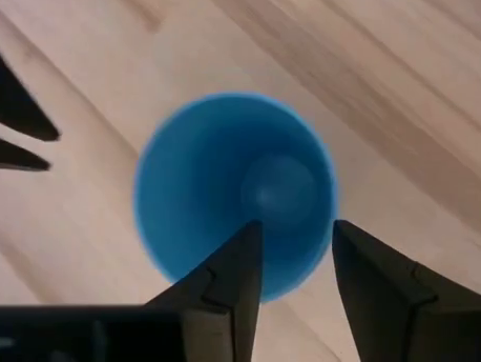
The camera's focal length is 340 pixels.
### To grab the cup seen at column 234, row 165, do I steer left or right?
left

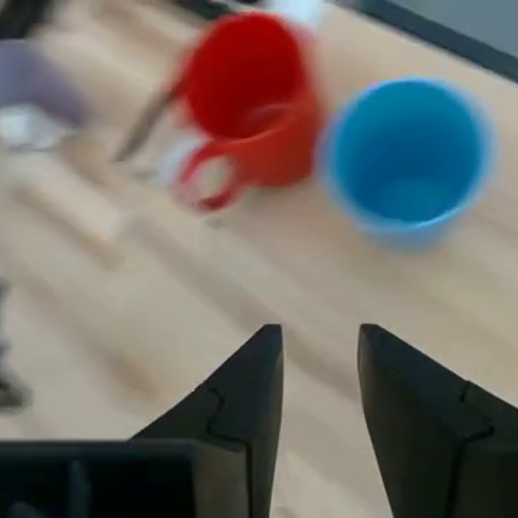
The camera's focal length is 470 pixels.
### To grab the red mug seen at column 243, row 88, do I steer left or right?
left

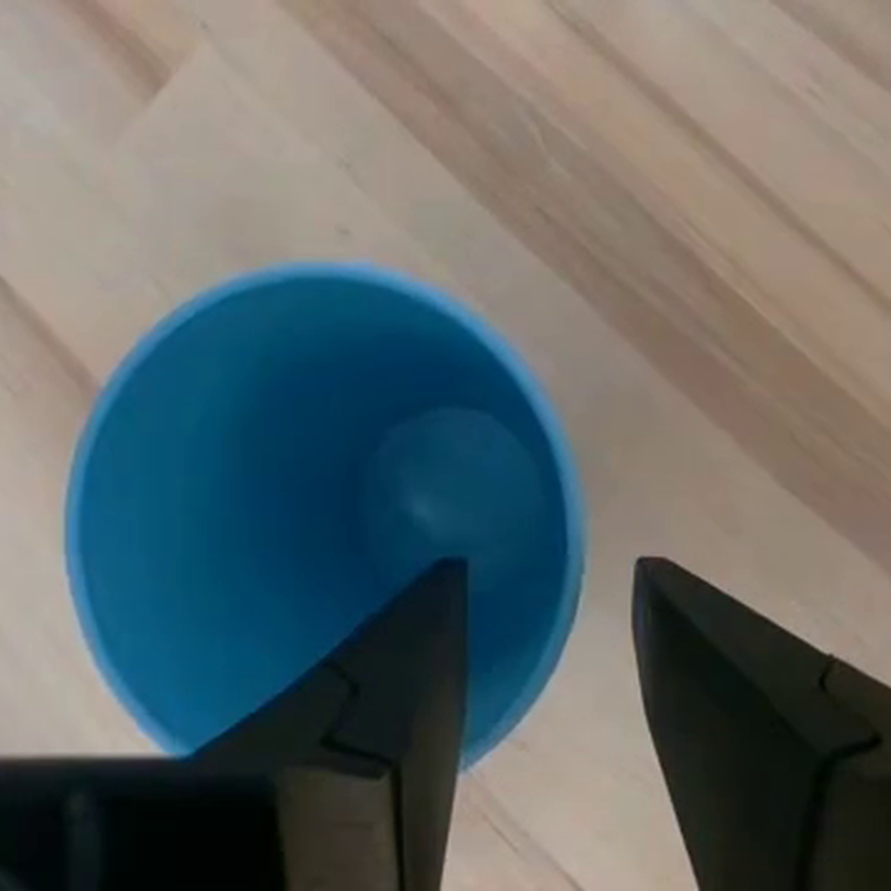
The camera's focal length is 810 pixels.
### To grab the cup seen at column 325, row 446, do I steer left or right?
left

